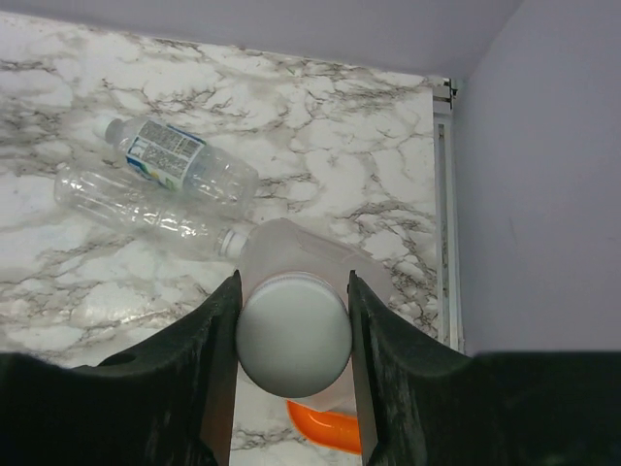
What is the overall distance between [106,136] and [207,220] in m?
0.150

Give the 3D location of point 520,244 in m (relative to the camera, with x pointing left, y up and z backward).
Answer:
(-0.227, -0.010, -0.414)

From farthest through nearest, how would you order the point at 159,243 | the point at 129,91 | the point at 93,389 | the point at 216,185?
the point at 129,91 → the point at 159,243 → the point at 216,185 → the point at 93,389

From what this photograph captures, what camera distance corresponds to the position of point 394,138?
53.5cm

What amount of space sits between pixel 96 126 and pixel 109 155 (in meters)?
0.046

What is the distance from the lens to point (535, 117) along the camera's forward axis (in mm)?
409

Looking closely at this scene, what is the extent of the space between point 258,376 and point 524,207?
390 mm

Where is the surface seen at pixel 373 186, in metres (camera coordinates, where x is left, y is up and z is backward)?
(-0.080, 0.064, -0.510)

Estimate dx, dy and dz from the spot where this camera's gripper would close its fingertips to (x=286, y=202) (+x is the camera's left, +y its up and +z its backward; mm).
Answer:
(28, 61, -340)

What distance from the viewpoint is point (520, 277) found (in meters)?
0.407

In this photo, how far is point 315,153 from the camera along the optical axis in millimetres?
513

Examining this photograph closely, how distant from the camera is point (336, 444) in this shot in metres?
0.367

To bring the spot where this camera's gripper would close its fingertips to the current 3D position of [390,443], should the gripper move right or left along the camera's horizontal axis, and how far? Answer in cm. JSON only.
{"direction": "right", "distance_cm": 2.2}

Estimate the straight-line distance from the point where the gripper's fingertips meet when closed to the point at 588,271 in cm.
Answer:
29.4

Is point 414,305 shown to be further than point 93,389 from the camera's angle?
Yes

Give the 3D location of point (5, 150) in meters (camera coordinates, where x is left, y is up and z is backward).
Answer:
(0.378, 0.103, -0.463)

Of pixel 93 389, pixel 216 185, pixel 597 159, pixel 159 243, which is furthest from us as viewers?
pixel 159 243

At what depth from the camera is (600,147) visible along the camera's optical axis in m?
0.320

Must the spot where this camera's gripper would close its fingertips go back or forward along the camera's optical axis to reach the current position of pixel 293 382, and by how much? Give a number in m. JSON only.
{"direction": "back", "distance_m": 0.026}

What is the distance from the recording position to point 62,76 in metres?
0.501

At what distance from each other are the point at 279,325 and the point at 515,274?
373 millimetres

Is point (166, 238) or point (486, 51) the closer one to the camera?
point (166, 238)

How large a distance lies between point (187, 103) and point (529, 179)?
43.3 cm

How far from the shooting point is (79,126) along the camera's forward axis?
483 mm

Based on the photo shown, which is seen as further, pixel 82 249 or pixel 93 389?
pixel 82 249

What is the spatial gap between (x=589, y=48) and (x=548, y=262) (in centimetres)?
19.9

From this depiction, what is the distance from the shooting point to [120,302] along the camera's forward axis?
1.412 feet
